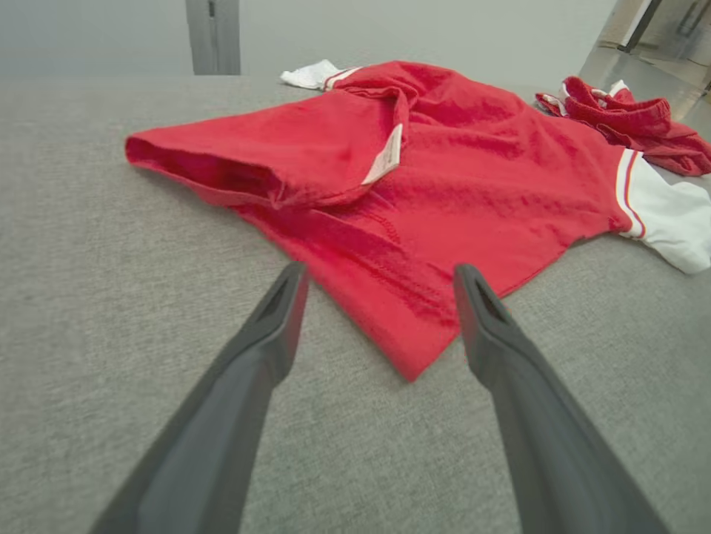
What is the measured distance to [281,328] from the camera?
8.1 cm

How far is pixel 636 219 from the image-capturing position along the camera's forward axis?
0.258 m

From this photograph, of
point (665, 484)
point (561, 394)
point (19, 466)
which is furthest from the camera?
point (665, 484)

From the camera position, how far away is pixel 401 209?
0.725ft

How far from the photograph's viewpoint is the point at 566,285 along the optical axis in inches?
8.43

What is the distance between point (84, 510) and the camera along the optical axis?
0.358 feet

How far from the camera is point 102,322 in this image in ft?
0.474

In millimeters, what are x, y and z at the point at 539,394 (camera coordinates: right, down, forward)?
(34, 24, 66)

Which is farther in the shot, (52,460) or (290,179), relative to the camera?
(290,179)

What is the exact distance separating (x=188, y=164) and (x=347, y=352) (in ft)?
0.431

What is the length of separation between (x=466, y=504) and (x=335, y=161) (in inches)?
7.21

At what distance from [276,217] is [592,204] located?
0.223 m

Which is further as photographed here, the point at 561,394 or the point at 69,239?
the point at 69,239

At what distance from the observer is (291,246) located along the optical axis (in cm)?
18.3

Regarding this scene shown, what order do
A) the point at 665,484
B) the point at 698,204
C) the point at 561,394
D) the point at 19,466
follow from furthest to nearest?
the point at 698,204 > the point at 665,484 > the point at 19,466 > the point at 561,394

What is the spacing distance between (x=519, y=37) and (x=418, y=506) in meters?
1.000

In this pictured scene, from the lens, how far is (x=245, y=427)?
0.224 feet

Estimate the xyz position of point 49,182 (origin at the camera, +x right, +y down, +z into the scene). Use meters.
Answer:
(-0.161, -0.045, 0.188)

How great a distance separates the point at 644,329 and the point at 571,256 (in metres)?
0.060

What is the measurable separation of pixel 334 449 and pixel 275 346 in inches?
2.92

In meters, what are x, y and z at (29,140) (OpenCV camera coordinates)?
(-0.193, -0.075, 0.209)

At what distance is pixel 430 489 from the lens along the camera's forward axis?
133mm

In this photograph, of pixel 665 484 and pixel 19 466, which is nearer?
pixel 19 466
